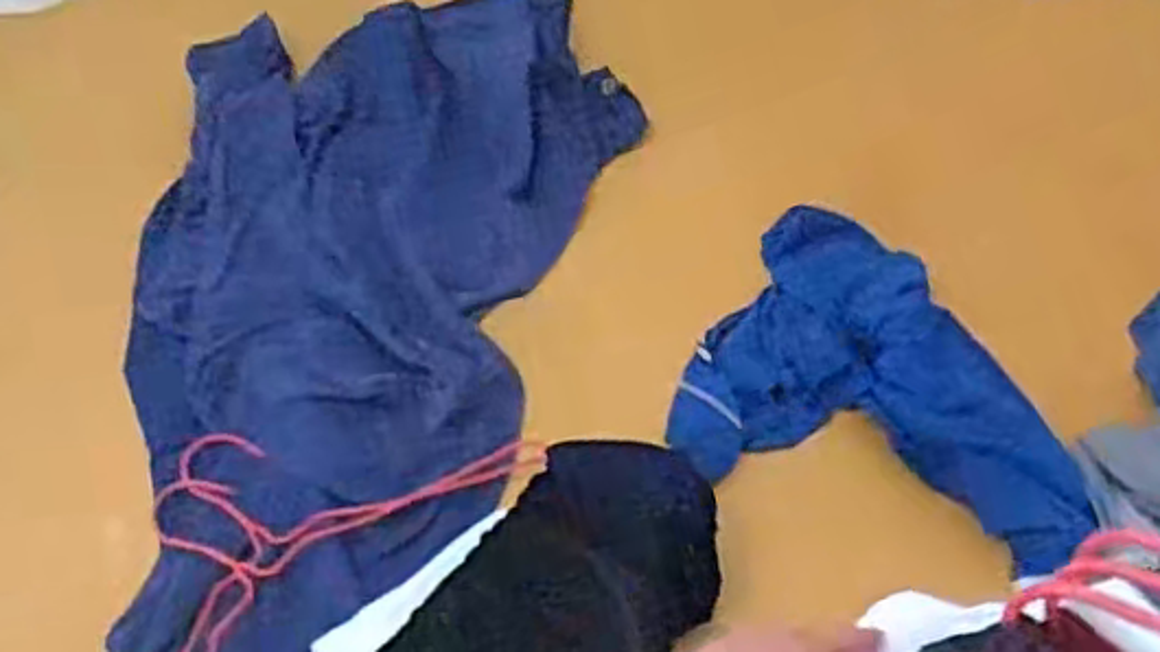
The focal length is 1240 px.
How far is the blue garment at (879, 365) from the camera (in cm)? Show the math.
Opposite edges: (727, 316), (1095, 530)
Physical size ≈ 33.0 cm
Apparent size = √((1095 − 727)² + (530 − 316)²) = 426 px
Depth = focal length × physical size ÷ apparent size = 1240 × 33.0 ÷ 426 = 96.1 cm
